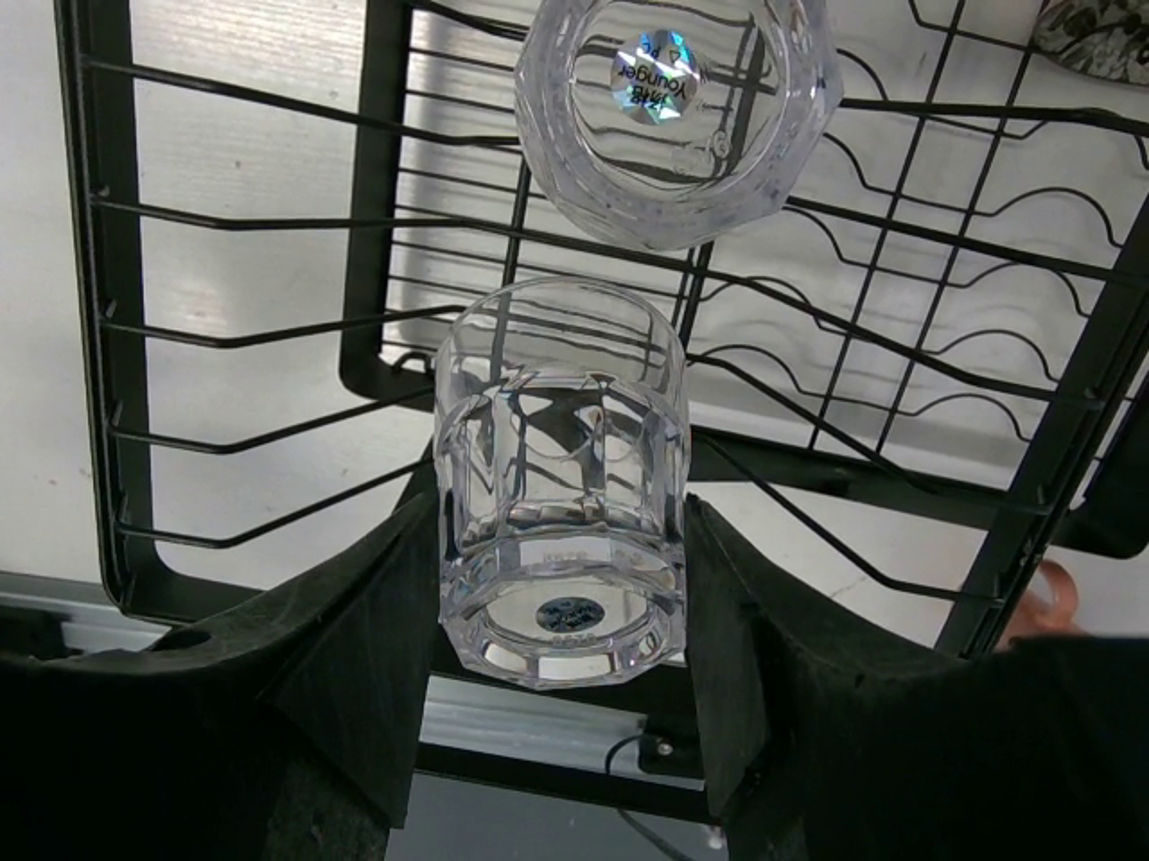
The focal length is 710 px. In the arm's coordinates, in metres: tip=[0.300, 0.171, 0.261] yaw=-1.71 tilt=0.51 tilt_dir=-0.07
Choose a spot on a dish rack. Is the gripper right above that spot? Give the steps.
Dish rack: at (920, 341)
Going straight down, the gripper lands at: (563, 514)
Offset right in the picture ≈ 0.165 m
Offset up in the picture ≈ -0.019 m, ignoring height (the point only appears above the landing spot because of the viewpoint)
Picture right, in the arm's axes = (cos(yaw), sin(yaw)) = (cos(-1.71), sin(-1.71)) = (-0.139, -0.990)
Picture up, in the arm's axes = (-sin(yaw), cos(yaw)) = (0.990, -0.139)
Move = offset right × picture right + offset up × picture up = 0.165 × (-0.139, -0.990) + (-0.019) × (0.990, -0.139) = (-0.042, -0.161) m
Target = tip + move = (0.300, 0.171) + (-0.042, -0.161) = (0.258, 0.010) m
Length of the move = √((-0.042)² + (-0.161)²) = 0.166 m
Lined up (within 0.02 m)? 0.166 ≥ 0.02, so no
